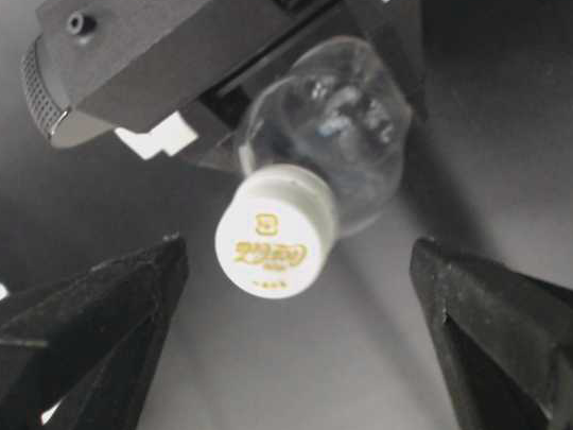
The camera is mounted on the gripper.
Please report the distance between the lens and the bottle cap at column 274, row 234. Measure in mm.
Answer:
182 millimeters.
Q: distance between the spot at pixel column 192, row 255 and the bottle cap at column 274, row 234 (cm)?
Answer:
I get 24.2 centimeters.
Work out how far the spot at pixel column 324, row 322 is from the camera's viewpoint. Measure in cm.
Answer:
Roughly 41.4 centimeters from the viewpoint.
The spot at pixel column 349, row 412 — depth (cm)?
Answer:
Its depth is about 43.8 centimeters.
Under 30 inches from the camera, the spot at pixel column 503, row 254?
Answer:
yep
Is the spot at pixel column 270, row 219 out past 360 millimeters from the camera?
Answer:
nope
